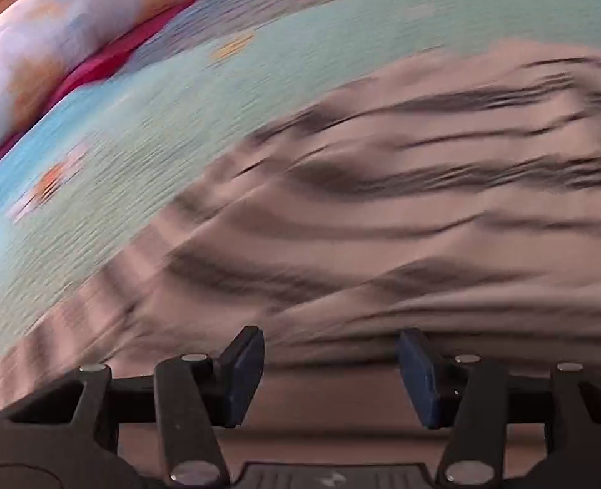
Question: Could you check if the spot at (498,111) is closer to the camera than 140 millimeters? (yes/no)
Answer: No

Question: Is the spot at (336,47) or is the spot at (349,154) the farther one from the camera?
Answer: The spot at (336,47)

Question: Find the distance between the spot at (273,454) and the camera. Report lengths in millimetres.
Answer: Around 187 millimeters

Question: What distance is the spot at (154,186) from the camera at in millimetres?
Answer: Around 445 millimeters

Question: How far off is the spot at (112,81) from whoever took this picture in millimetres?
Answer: Around 930 millimeters

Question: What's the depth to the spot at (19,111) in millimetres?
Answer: Around 867 millimeters

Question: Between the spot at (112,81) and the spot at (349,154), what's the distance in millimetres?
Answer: Around 832 millimeters

